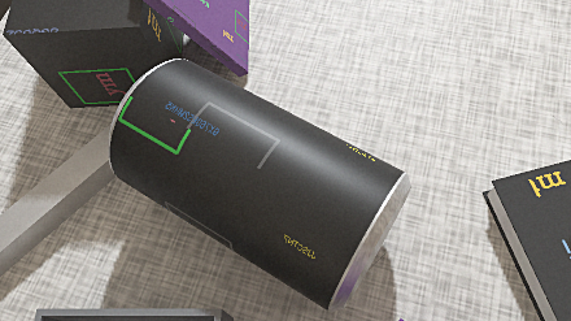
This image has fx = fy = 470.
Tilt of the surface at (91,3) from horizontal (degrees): 0
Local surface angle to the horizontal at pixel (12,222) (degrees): 0
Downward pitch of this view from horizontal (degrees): 64
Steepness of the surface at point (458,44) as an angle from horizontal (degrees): 0
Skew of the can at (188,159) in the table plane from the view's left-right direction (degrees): 33
